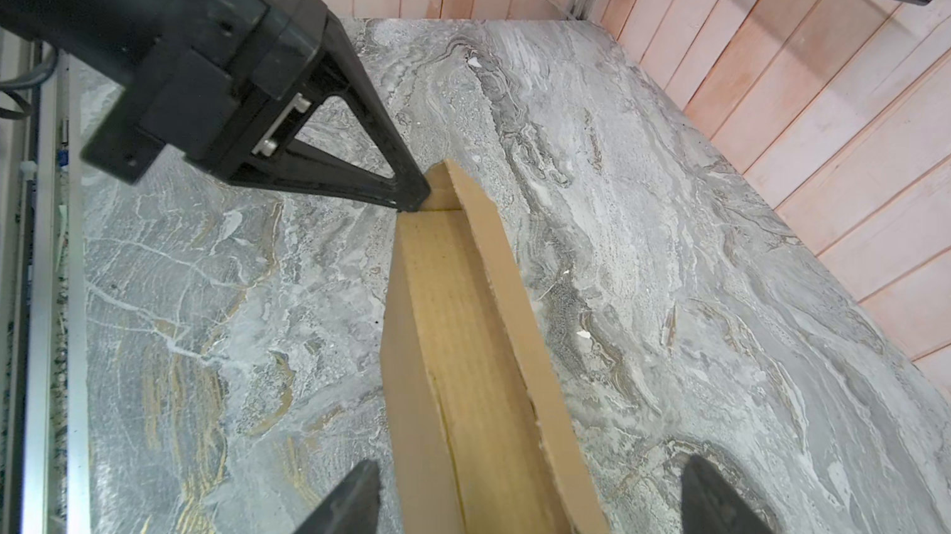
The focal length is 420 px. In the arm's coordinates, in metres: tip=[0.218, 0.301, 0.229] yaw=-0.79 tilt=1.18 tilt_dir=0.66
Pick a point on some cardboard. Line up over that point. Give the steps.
Cardboard: at (498, 495)
Where the gripper would land: (467, 531)
Gap right in the image ≈ 0.011 m
Gap up in the image ≈ 0.011 m
Image right, in the arm's axes = (cos(yaw), sin(yaw)) = (cos(-0.79), sin(-0.79)) = (0.704, -0.710)
Image up, in the arm's axes = (-sin(yaw), cos(yaw)) = (0.710, 0.704)
Move = gap right × image right + gap up × image up = 0.011 × (0.704, -0.710) + 0.011 × (0.710, 0.704) = (0.016, 0.000) m
Goal = tip + move = (0.218, 0.301) + (0.016, 0.000) = (0.234, 0.301) m
Length of the move = √(0.016² + 0.000²) = 0.016 m
Lined up already (within 0.02 m)? 0.016 < 0.02, so yes
